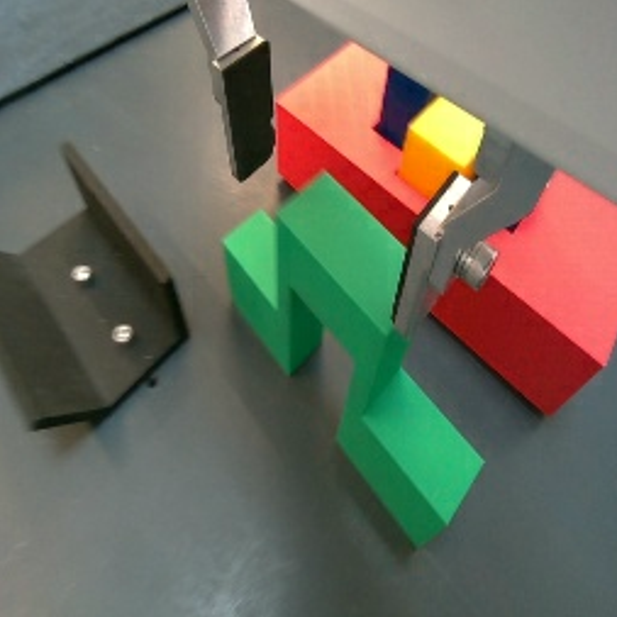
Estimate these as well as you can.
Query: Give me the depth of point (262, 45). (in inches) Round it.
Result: 6
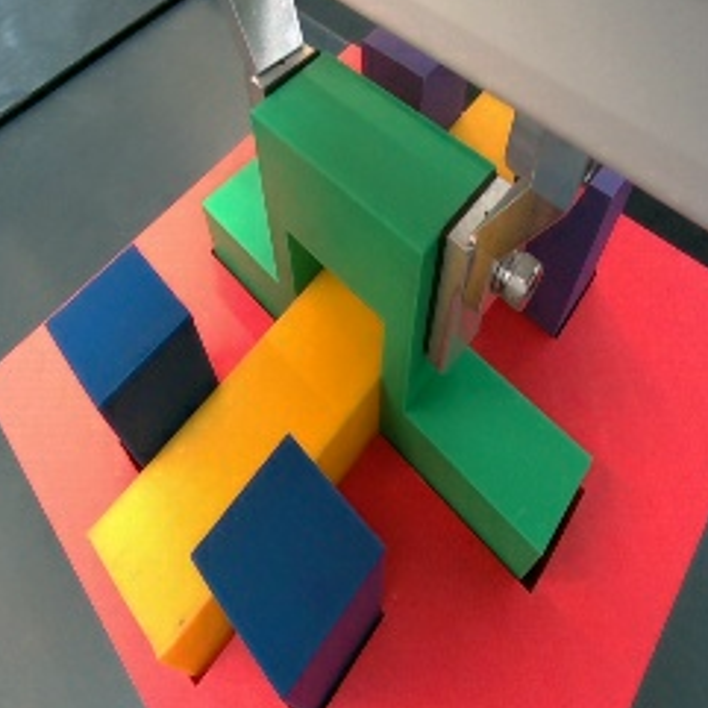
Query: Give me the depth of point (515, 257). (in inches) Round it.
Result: 4
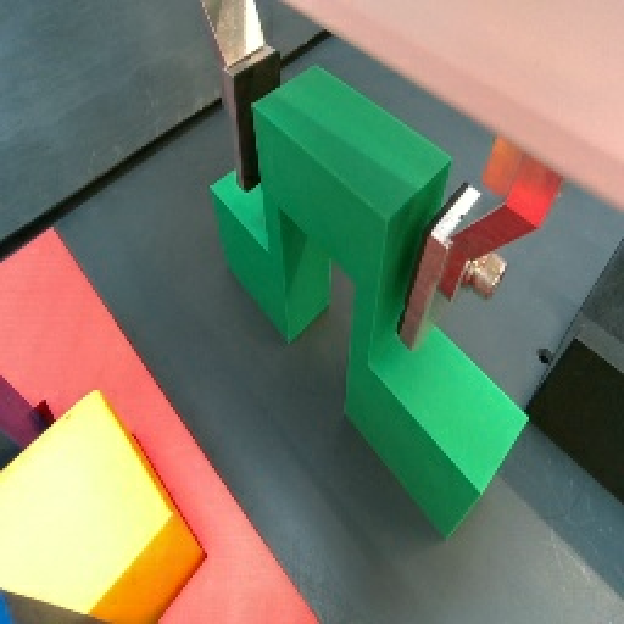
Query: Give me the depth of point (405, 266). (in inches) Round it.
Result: 5
